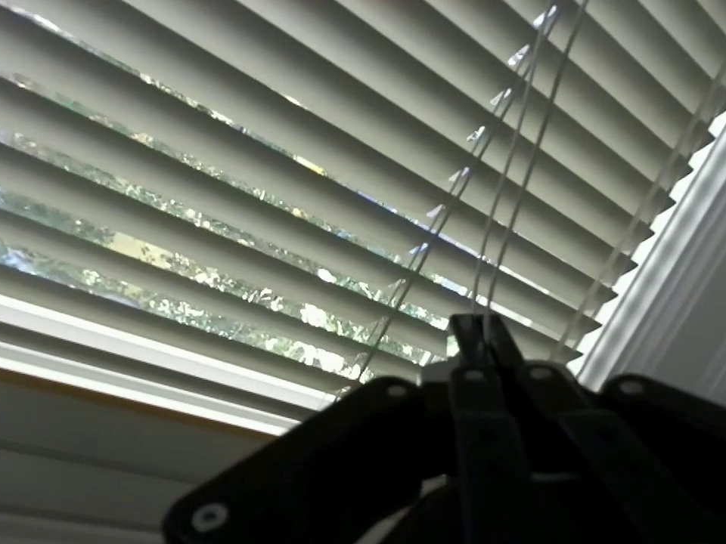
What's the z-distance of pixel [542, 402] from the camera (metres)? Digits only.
0.11

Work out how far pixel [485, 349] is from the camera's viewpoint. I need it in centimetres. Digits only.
14

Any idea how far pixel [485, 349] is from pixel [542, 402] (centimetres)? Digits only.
3

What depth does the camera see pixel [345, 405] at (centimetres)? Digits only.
12

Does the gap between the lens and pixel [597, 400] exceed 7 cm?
Yes.

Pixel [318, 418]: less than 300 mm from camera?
Yes.

